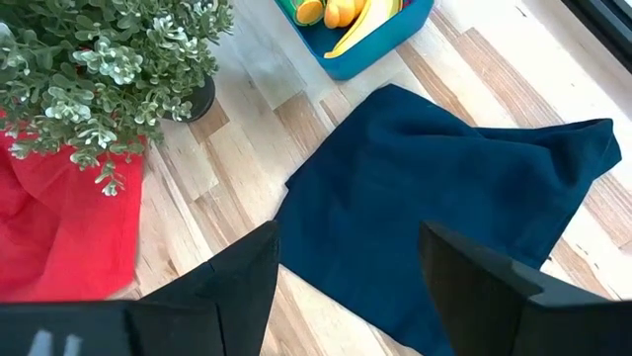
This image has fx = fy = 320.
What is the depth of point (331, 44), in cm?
32.1
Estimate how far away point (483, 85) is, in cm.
29.2
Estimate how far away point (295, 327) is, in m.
0.305
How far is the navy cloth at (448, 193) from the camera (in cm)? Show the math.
Physical span ~ 20.7 cm
Edges: (347, 118), (542, 264)
Apparent span = sqrt((542 - 347)**2 + (264 - 118)**2) = 244 px
Distance from the camera = focal length * physical span / apparent span = 320 * 20.7 / 244 = 27.1 cm
